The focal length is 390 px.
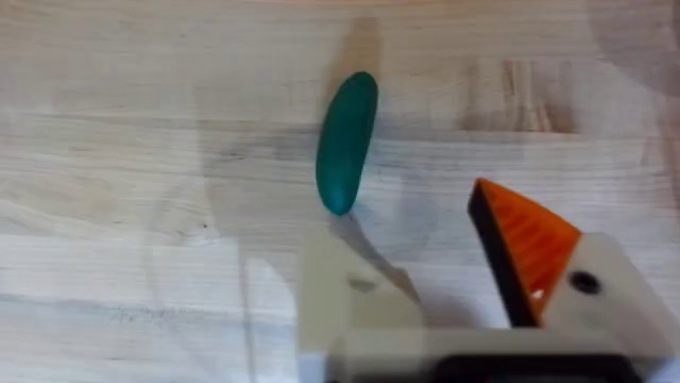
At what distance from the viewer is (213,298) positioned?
0.28 meters

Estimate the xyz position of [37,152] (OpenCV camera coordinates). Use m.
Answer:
(-0.232, -0.033, 0.300)

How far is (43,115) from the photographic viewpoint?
0.30 metres

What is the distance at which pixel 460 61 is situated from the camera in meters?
0.27

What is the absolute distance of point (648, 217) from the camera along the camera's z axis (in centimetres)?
25.5

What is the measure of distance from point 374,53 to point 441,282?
0.17 metres

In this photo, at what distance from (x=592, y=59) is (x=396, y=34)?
0.13 metres

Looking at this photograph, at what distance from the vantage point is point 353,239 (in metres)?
0.27

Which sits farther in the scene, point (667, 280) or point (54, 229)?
point (54, 229)

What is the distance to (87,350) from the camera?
287 mm

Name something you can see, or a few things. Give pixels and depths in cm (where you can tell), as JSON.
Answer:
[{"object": "dark green oval vegetable", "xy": [346, 143], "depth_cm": 24.0}, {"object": "bare white holder", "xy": [351, 303]}]

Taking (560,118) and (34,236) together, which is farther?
(34,236)

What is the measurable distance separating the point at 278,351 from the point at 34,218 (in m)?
0.21

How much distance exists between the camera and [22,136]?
11.90 inches

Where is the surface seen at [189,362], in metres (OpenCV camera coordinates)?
(-0.107, 0.120, 0.280)

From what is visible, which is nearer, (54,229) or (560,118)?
(560,118)

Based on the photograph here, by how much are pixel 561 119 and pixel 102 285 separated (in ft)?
1.15

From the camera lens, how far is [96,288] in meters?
0.29
